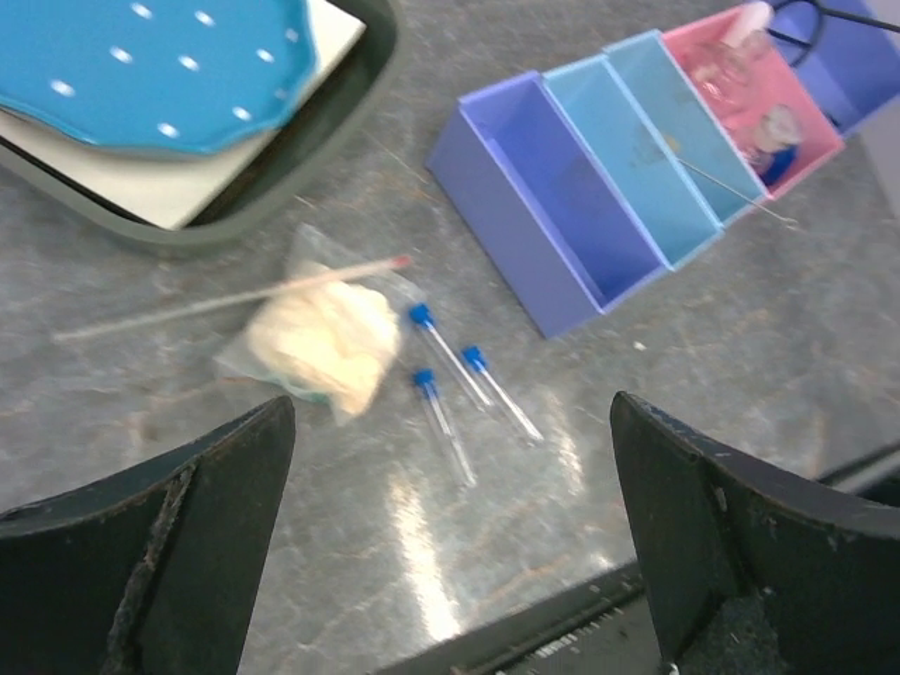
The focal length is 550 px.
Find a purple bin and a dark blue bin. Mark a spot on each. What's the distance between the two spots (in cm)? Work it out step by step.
Purple bin: pixel (573, 235), depth ≈ 43.6 cm
Dark blue bin: pixel (851, 71), depth ≈ 66.8 cm
Difference in the image plane ≈ 46.2 cm
Depth difference = 66.8 - 43.6 = 23.2 cm
Total distance = √(difference in the image plane² + depth difference²) = √(46.2² + 23.2²) = 51.7 cm
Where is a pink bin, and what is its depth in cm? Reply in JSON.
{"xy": [779, 85], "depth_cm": 53.1}
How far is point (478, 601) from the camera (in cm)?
34.4
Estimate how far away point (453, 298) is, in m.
0.398
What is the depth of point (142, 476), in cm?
9.1
